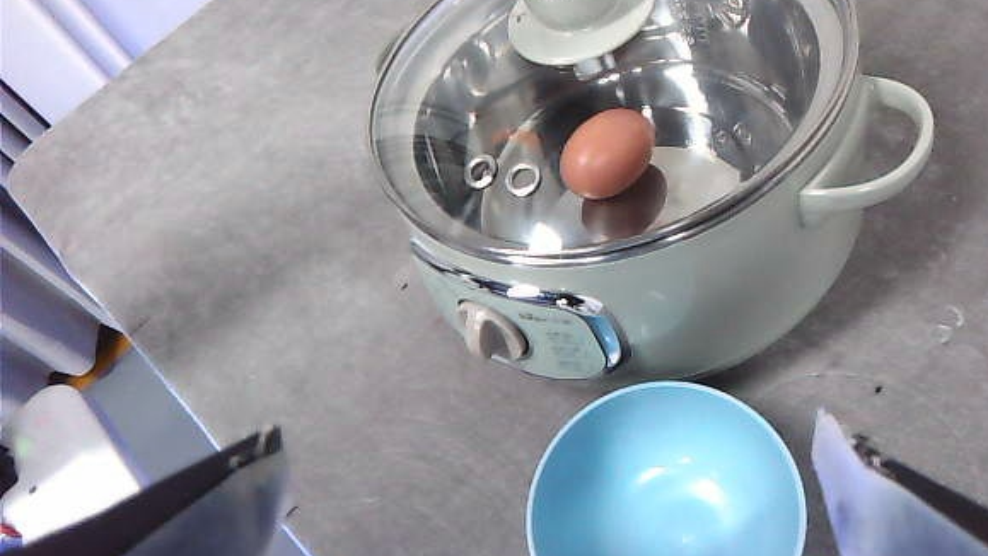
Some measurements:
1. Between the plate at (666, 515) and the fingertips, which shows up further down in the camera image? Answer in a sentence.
The plate at (666, 515) is further down in the camera image.
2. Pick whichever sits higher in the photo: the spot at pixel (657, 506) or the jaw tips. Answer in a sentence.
The jaw tips are higher in the photo.
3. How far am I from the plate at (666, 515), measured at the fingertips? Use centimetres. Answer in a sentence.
That's about 25.6 centimeters.
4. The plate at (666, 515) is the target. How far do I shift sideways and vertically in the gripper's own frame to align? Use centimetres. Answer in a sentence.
It's 5.2 centimeters to the right and 16.0 centimeters down in the gripper's frame.
